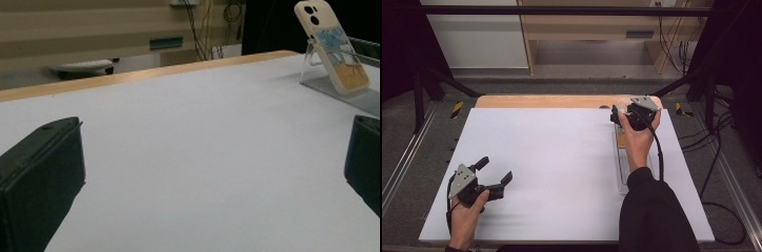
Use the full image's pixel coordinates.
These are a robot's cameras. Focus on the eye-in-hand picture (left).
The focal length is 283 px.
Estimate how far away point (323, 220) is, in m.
0.213
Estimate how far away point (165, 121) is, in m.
0.339
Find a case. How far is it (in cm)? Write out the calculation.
Location: (330, 46)
Edges: (308, 1), (356, 91)
Span in pixels = sqrt((356 - 308)^2 + (91 - 1)^2) = 102 px
Real span ≈ 16.4 cm
Depth = focal length * real span / span in pixels = 283 * 16.4 / 102 = 45.5 cm
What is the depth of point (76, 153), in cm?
8.7
